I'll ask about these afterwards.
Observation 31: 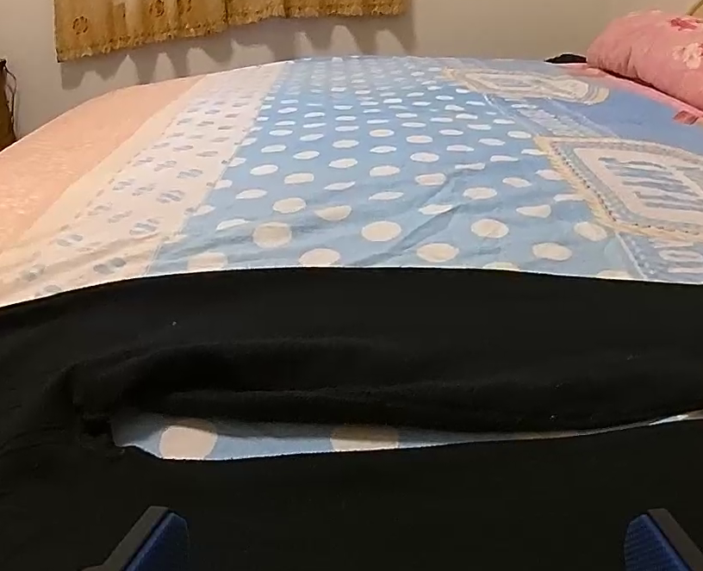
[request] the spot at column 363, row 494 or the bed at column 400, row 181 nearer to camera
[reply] the spot at column 363, row 494
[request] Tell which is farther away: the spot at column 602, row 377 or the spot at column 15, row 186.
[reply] the spot at column 15, row 186
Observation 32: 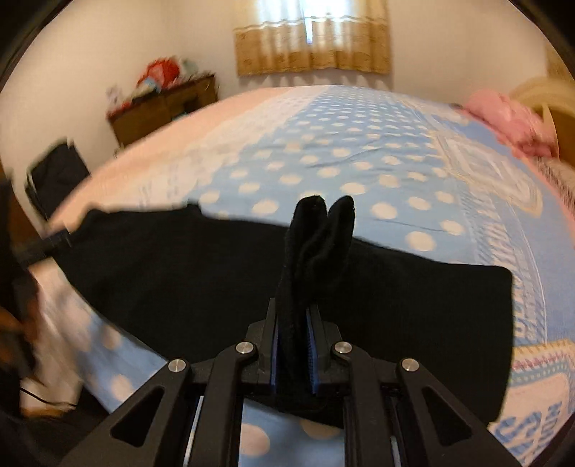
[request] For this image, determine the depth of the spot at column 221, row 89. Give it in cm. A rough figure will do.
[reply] 197 cm
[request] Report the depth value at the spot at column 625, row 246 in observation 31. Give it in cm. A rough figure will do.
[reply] 39 cm
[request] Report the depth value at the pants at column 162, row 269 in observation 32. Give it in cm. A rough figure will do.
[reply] 20 cm
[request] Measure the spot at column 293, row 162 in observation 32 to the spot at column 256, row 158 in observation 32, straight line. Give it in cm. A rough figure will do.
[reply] 7 cm
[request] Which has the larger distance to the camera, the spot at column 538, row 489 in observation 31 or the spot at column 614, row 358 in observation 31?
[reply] the spot at column 614, row 358 in observation 31
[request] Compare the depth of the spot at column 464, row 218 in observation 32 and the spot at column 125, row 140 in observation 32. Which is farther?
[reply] the spot at column 125, row 140 in observation 32
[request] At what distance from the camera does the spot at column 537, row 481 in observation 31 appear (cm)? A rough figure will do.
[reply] 20 cm
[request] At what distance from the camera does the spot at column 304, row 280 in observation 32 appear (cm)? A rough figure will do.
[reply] 12 cm
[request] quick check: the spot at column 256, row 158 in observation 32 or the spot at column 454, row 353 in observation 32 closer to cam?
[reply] the spot at column 454, row 353 in observation 32
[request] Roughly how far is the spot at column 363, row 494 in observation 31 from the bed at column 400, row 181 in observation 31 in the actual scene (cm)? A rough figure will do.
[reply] 36 cm
